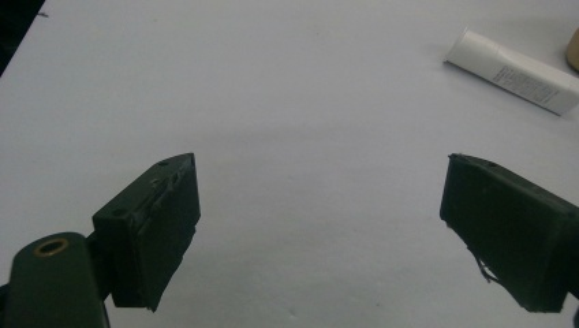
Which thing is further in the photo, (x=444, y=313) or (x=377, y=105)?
(x=377, y=105)

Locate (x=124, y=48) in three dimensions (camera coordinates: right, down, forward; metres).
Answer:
(-0.113, -0.079, 0.202)

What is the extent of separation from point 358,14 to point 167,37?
0.536ft

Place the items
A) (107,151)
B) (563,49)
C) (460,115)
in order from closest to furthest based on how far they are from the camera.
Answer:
(107,151)
(460,115)
(563,49)

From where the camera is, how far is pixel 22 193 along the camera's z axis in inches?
5.24

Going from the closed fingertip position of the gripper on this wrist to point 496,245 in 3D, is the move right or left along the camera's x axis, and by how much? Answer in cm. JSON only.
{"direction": "right", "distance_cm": 4.3}

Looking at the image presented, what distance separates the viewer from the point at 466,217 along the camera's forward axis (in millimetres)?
85

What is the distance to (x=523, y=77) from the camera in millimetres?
203

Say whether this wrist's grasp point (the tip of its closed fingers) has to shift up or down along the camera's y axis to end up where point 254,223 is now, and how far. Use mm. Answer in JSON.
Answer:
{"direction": "down", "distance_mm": 25}

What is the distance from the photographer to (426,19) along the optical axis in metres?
0.27

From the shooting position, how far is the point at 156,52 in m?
0.20

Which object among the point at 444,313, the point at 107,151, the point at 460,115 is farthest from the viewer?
the point at 460,115

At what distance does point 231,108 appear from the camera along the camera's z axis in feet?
0.58

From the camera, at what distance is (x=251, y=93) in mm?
188

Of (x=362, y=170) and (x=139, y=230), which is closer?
(x=139, y=230)

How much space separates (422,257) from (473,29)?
0.785 ft

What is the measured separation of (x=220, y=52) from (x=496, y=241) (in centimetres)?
19.5

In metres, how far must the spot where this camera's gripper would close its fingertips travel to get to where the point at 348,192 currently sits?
0.05

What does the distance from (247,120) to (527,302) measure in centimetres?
14.4

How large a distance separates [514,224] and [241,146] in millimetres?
124

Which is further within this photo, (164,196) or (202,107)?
(202,107)

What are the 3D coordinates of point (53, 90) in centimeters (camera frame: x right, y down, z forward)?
(-13.8, -4.3, 17.2)

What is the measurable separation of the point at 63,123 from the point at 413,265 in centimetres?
19.2

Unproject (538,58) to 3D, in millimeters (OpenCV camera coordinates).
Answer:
(213, -90, 251)

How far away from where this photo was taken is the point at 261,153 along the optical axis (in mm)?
160

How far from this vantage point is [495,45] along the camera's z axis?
0.688 ft

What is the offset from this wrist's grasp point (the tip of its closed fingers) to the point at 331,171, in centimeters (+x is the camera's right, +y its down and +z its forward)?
(1.2, 0.2, 4.6)
